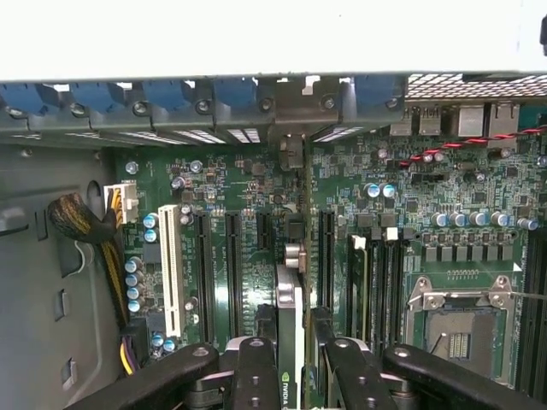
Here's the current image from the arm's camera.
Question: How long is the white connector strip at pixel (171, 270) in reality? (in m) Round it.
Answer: The true length of the white connector strip at pixel (171, 270), not its pixel size, is 0.09 m.

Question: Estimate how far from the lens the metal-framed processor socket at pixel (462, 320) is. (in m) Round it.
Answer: In camera coordinates, the metal-framed processor socket at pixel (462, 320) has a depth of 0.23 m.

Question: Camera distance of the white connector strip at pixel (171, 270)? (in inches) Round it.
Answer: From the viewpoint of this photo, the white connector strip at pixel (171, 270) is 9 in away.

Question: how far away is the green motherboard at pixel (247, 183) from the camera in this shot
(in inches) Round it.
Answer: Looking through the camera, the green motherboard at pixel (247, 183) is about 9 in away.

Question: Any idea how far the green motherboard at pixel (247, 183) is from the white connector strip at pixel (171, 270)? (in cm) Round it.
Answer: Straight-line distance, the green motherboard at pixel (247, 183) to the white connector strip at pixel (171, 270): 8 cm.

